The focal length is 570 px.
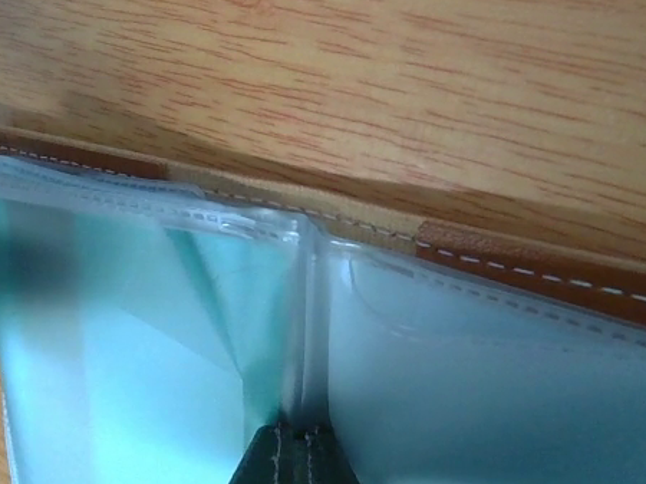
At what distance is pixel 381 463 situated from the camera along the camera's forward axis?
8.2 cm

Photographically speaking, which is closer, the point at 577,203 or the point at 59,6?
the point at 577,203

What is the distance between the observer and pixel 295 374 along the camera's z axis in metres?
0.082

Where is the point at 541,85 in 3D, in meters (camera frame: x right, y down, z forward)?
(0.024, -0.017, 0.065)

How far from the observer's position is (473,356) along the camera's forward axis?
0.237 feet

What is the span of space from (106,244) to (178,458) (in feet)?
0.130

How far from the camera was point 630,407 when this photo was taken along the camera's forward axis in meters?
0.066

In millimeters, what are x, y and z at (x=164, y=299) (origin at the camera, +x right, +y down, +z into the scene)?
(-25, 9, 88)

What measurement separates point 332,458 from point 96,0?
82mm

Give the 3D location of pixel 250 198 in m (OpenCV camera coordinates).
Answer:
(-0.011, -0.007, 0.088)

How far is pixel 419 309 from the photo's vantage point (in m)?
0.074

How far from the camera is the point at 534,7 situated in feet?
0.207

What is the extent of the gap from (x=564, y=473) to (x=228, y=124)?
67 millimetres

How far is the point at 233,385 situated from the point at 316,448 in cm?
1.6

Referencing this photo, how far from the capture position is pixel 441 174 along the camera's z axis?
73 mm

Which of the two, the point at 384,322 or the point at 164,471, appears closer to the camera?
the point at 384,322

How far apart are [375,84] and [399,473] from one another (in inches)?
2.15

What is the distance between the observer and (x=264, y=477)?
73 millimetres

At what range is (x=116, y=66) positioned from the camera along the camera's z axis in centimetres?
9.5

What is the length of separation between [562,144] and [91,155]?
0.080m
